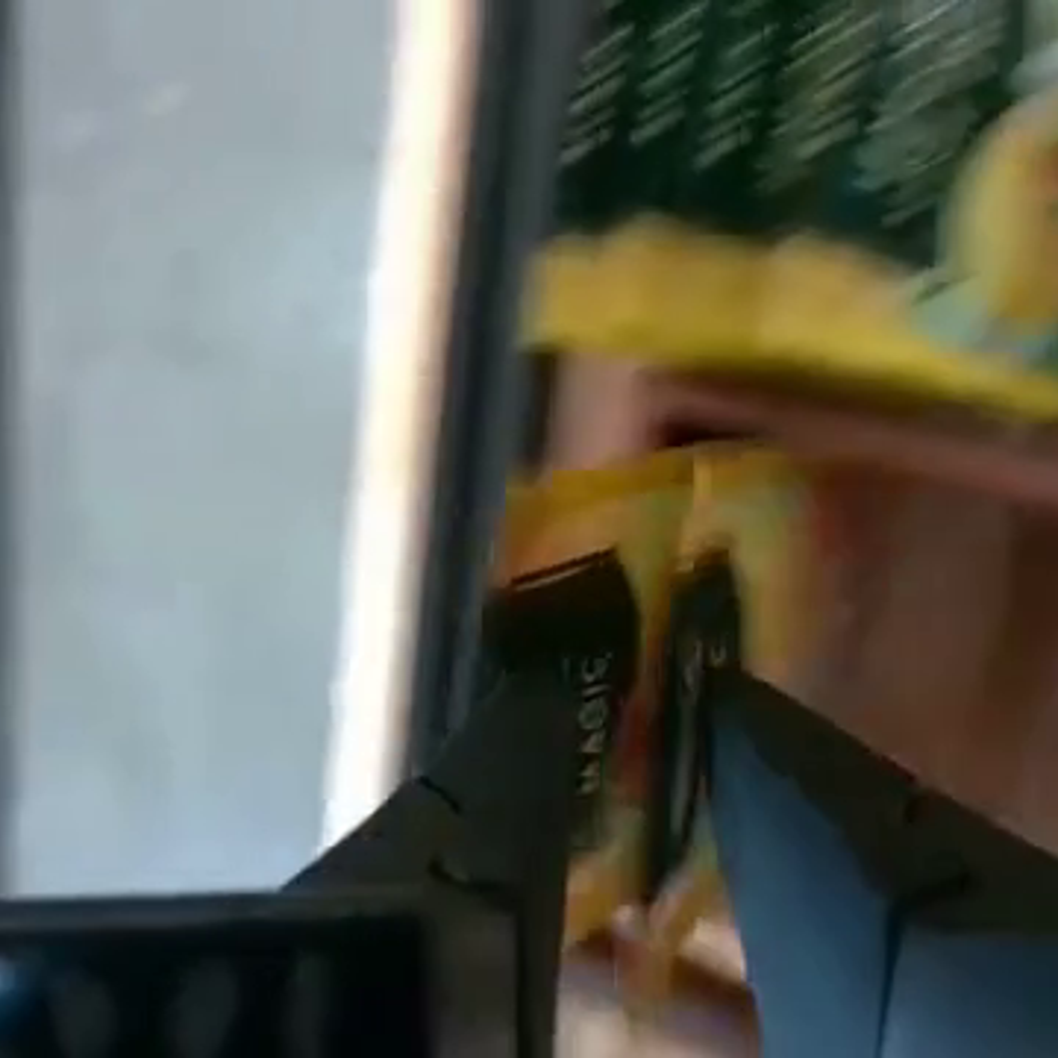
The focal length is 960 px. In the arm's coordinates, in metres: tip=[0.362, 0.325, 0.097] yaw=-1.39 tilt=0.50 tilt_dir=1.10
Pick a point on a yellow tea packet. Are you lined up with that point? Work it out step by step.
Yellow tea packet: at (639, 574)
Going straight down, the gripper lands at: (648, 704)
Offset right in the image ≈ 0.000 m
Offset up in the image ≈ 0.015 m
Image right, in the arm's axes = (cos(yaw), sin(yaw)) = (cos(-1.39), sin(-1.39)) = (0.180, -0.984)
Image up, in the arm's axes = (-sin(yaw), cos(yaw)) = (0.984, 0.180)
Move = offset right · image right + offset up · image up = 0.000 · (0.180, -0.984) + 0.015 · (0.984, 0.180) = (0.015, 0.003) m
Goal = tip + move = (0.362, 0.325) + (0.015, 0.003) = (0.377, 0.328) m
Distance to move = √(0.015² + 0.003²) = 0.015 m
Lined up (within 0.02 m)? 0.015 < 0.02, so yes
